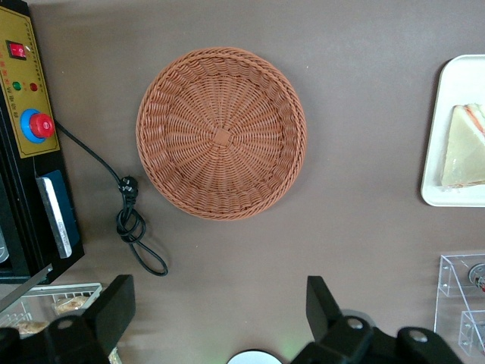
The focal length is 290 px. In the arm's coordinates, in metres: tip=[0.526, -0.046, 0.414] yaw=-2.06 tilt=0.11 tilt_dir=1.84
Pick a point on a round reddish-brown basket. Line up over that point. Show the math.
Round reddish-brown basket: pixel (221, 127)
Spot straight below the gripper: (253, 163)
Error right in the image ≈ -0.056 m
Error up in the image ≈ 0.067 m
Image right, in the arm's axes = (cos(yaw), sin(yaw)) = (cos(-2.06), sin(-2.06)) = (-0.470, -0.883)
Image up, in the arm's axes = (-sin(yaw), cos(yaw)) = (0.883, -0.470)
Move = error right × image right + error up × image up = -0.056 × (-0.470, -0.883) + 0.067 × (0.883, -0.470) = (0.085, 0.018) m
Target = tip + move = (0.526, -0.046) + (0.085, 0.018) = (0.611, -0.028) m
Length of the move = √(0.085² + 0.018²) = 0.087 m
Lined up before moving (within 0.02 m)? 0.087 ≥ 0.02, so no
